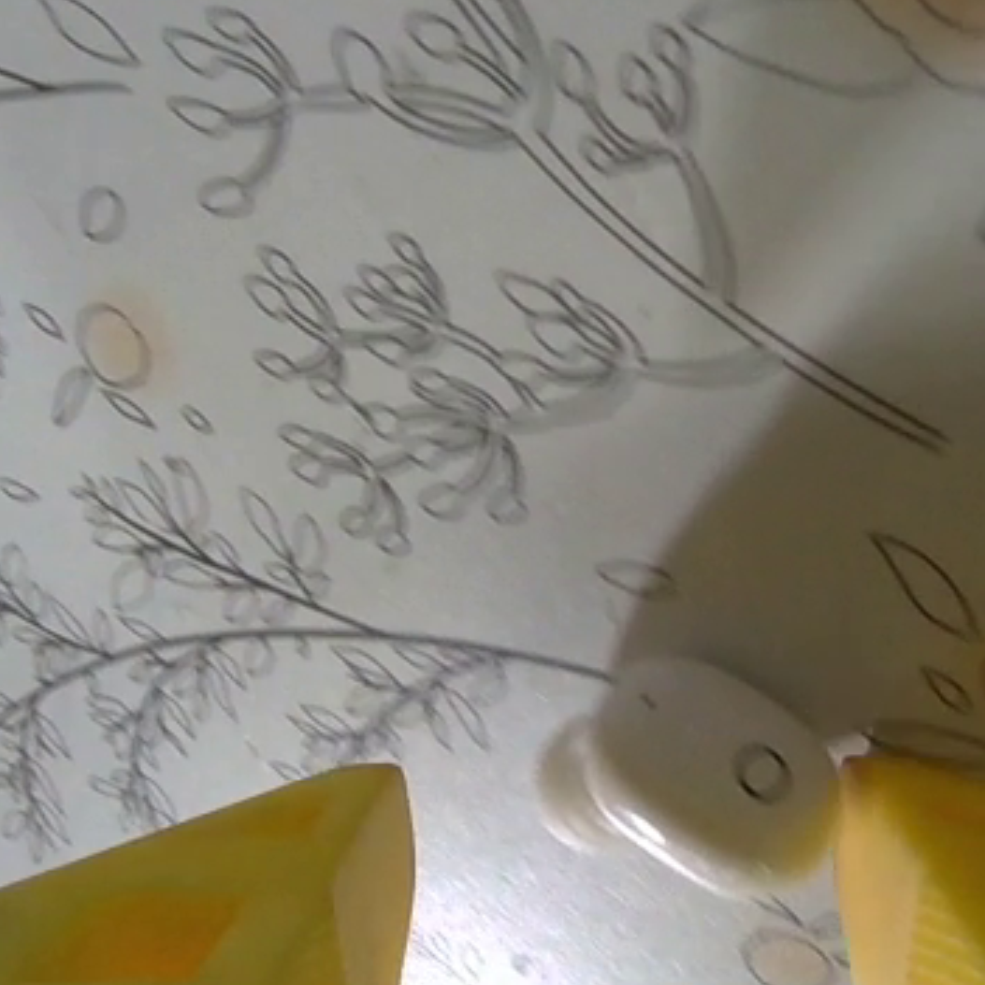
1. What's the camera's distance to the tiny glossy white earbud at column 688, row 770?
roughly 86 mm
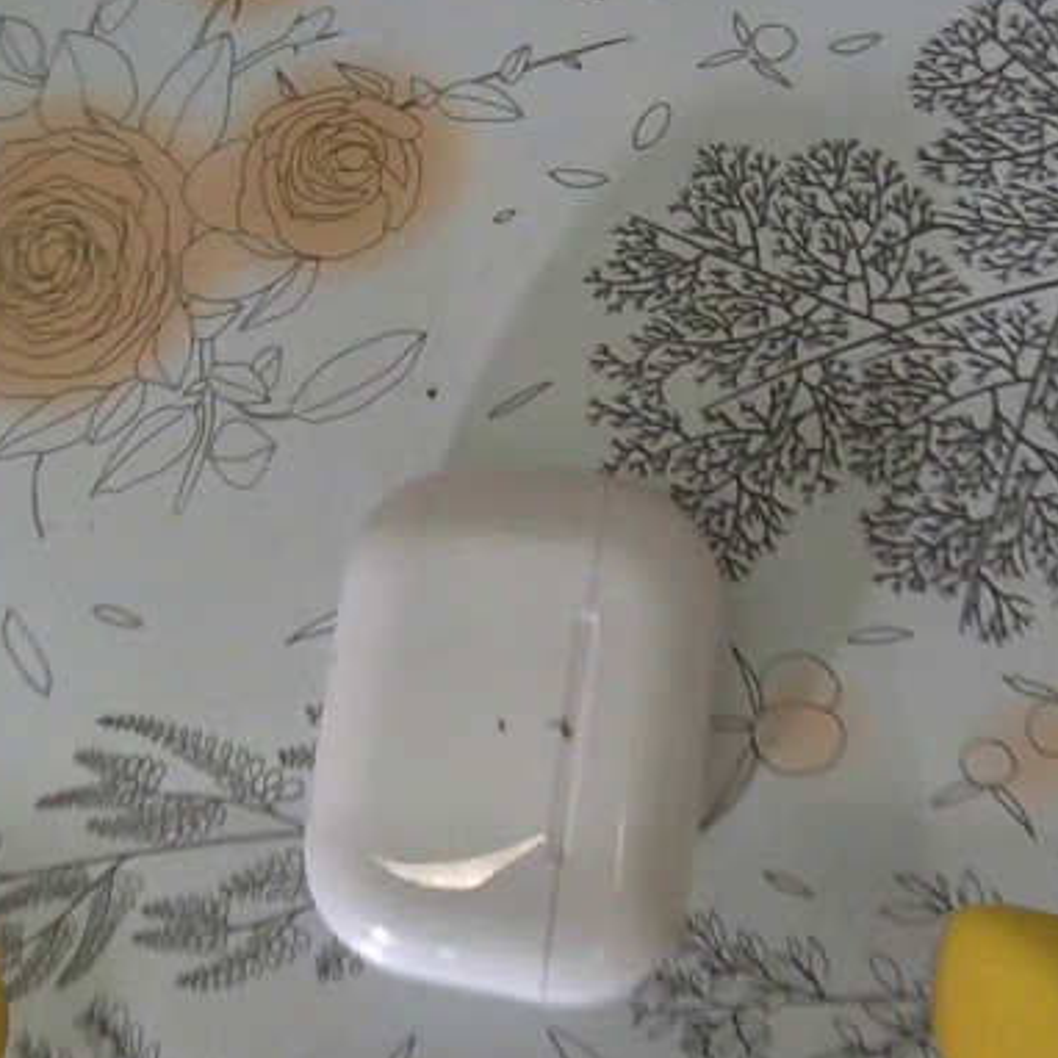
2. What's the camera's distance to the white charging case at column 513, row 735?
roughly 117 mm
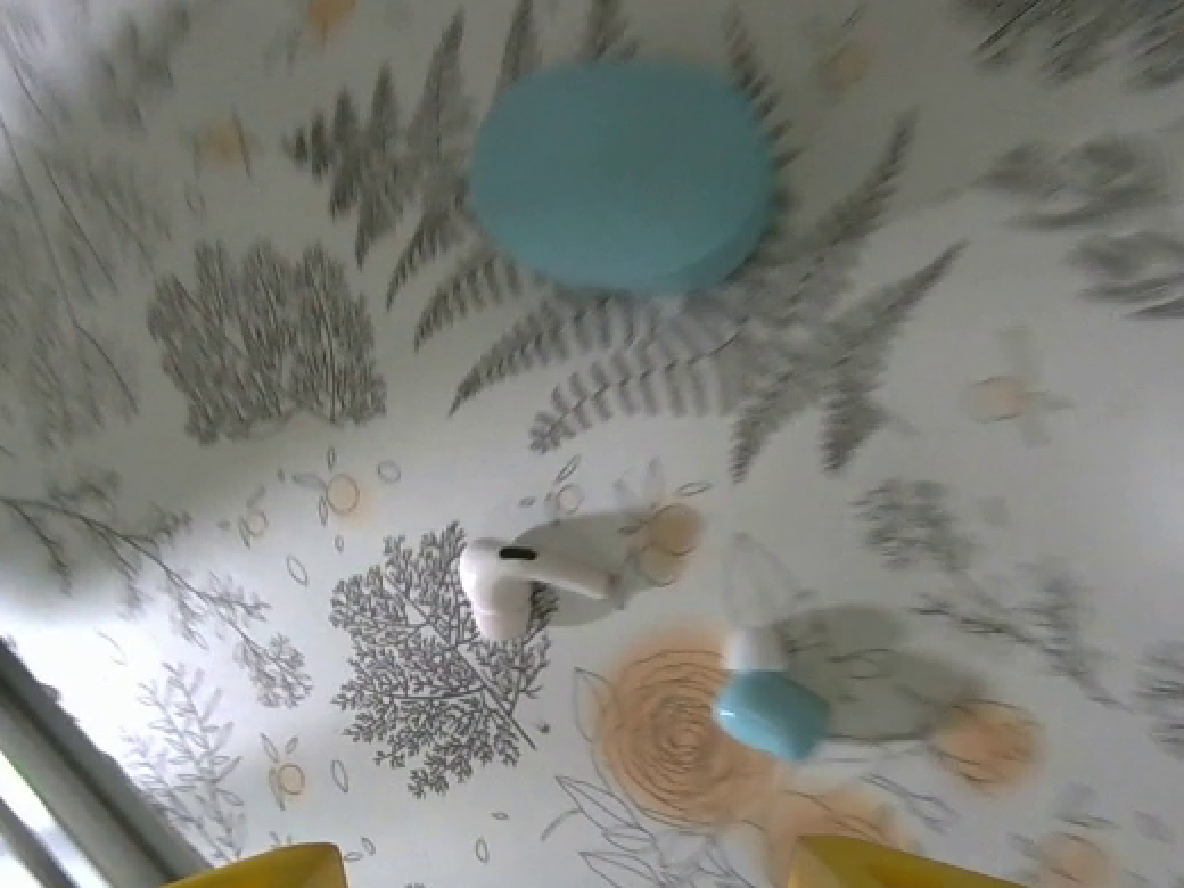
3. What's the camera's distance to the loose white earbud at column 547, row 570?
roughly 188 mm
